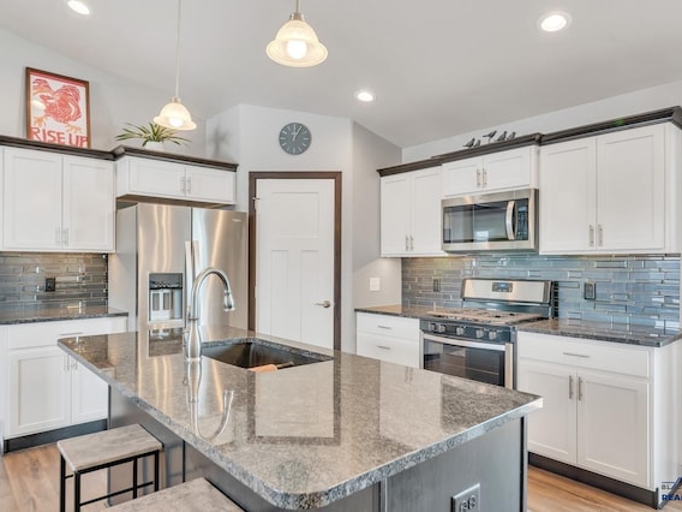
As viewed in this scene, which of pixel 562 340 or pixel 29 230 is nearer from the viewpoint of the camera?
pixel 562 340

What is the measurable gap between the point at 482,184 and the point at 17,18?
3.71 metres

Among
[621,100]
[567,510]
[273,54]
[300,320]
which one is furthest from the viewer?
[300,320]

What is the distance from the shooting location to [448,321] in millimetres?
3431

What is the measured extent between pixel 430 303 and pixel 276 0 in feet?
9.05

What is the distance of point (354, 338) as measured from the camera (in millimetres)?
4221

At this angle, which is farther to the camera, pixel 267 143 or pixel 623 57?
pixel 267 143

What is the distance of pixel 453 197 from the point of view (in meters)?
3.76

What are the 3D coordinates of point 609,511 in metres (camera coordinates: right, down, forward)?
(1.42, 1.35, 2.47)

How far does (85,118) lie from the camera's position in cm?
404

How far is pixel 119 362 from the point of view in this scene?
188 centimetres

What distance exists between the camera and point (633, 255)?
3.02 metres

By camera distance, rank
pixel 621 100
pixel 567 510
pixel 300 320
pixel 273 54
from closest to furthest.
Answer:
1. pixel 273 54
2. pixel 567 510
3. pixel 621 100
4. pixel 300 320

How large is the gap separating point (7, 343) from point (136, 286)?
0.89m

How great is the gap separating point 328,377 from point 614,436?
1925 millimetres

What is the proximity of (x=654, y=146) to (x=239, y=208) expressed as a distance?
317 centimetres

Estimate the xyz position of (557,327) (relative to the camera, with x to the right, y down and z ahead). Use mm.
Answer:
(1359, 448, 2937)

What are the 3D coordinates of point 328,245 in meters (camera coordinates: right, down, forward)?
(-0.11, -0.09, 4.19)

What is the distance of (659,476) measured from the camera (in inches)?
99.8

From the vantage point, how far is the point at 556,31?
102 inches

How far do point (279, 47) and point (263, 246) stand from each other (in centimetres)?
251

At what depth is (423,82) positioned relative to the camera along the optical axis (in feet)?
11.2
